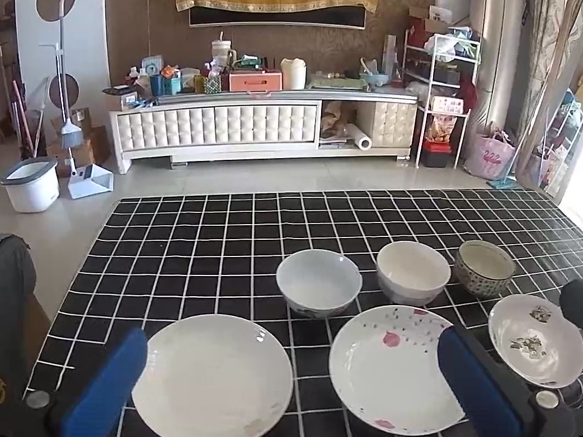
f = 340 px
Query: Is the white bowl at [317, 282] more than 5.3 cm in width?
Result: Yes
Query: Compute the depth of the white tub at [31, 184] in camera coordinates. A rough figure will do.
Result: Approximately 130 cm
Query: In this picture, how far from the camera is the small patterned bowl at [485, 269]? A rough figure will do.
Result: Approximately 49 cm
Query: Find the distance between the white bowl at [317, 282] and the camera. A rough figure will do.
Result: Approximately 48 cm
